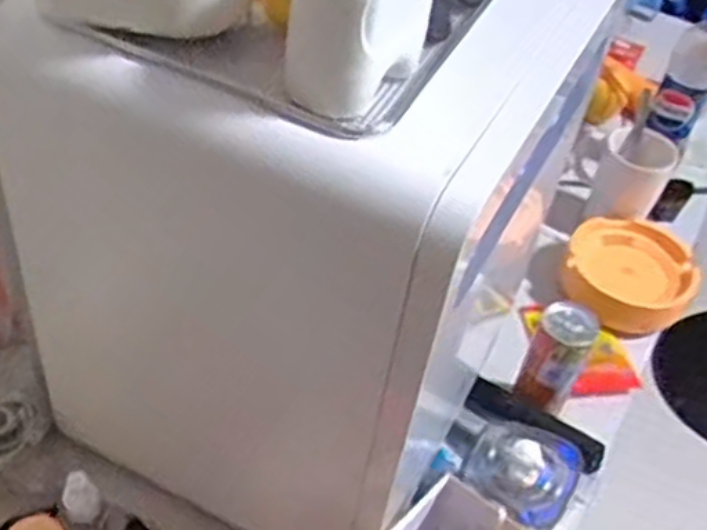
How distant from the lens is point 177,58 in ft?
1.62

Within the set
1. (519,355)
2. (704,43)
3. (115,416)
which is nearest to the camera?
(115,416)

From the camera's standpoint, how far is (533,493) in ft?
2.45

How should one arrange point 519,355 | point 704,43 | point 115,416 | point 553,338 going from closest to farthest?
point 115,416, point 553,338, point 519,355, point 704,43

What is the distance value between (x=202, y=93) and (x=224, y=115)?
0.02 metres

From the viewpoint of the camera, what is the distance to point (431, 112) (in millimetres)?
842

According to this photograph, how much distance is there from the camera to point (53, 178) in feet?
1.88

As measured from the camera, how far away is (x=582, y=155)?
117.8cm

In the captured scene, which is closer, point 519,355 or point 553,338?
point 553,338

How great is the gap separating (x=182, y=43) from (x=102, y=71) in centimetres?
4.9

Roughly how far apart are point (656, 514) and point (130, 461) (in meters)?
1.33

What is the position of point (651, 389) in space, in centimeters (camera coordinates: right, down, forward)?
(53.5, 22.7, 167.6)

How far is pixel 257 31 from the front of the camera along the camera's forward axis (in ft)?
1.71

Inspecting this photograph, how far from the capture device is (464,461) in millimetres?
833

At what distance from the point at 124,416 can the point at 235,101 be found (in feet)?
1.08

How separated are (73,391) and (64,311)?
0.291 feet

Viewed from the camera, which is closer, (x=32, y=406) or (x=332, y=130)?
(x=332, y=130)

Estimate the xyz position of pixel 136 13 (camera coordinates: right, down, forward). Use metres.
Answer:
(-0.117, -0.135, 0.484)

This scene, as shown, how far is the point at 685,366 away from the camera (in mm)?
1785

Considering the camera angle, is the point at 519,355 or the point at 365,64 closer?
the point at 365,64

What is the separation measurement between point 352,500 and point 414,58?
0.33m

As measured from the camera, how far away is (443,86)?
0.82 m

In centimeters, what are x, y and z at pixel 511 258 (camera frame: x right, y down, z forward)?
(17.3, -0.6, 101.7)
